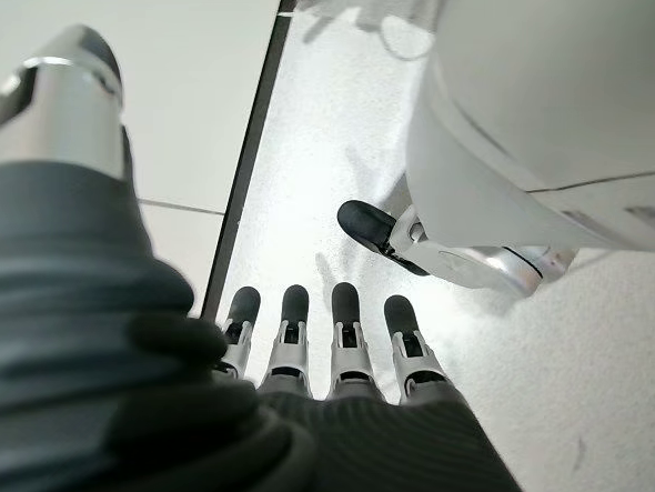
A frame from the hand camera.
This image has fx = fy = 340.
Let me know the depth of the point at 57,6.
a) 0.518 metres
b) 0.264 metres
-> b
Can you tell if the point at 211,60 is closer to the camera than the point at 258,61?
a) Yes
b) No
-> a
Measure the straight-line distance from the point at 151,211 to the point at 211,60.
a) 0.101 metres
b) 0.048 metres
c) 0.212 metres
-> c
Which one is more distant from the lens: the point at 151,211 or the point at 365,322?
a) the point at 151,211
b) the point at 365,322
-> b
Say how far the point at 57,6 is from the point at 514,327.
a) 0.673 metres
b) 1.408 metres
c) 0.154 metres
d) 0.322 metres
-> a
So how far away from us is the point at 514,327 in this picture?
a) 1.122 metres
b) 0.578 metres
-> b
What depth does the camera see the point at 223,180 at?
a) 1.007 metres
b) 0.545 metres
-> b
